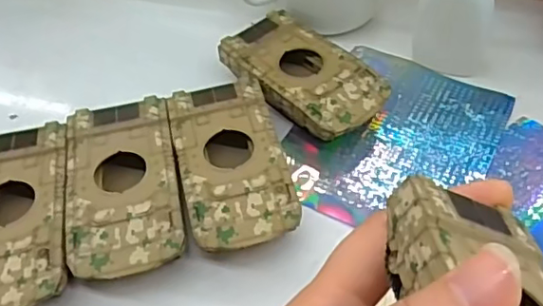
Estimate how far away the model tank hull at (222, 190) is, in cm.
29.3
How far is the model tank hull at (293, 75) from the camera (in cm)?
33.3
